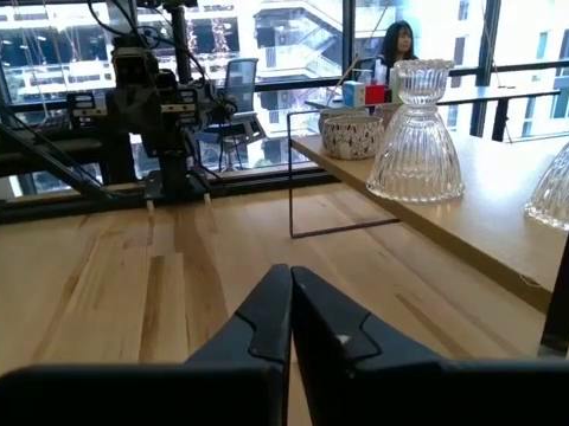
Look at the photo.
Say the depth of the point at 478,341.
35.5 centimeters
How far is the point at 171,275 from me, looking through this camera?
47.8 centimeters
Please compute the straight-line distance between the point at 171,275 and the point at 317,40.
338.4 centimeters
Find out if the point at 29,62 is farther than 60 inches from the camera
Yep
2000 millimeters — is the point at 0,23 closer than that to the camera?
Nope
